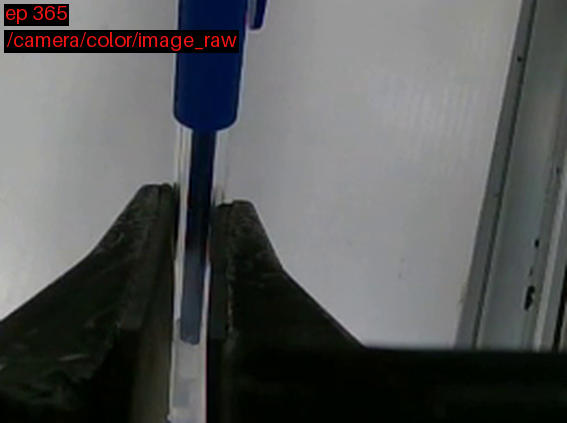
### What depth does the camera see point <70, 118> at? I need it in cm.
37.8

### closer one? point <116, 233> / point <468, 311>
point <116, 233>

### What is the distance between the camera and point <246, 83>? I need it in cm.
39.7

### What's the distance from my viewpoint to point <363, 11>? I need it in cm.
41.1

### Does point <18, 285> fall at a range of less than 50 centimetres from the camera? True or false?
True.

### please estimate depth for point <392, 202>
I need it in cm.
41.2

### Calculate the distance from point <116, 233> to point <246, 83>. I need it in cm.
28.2

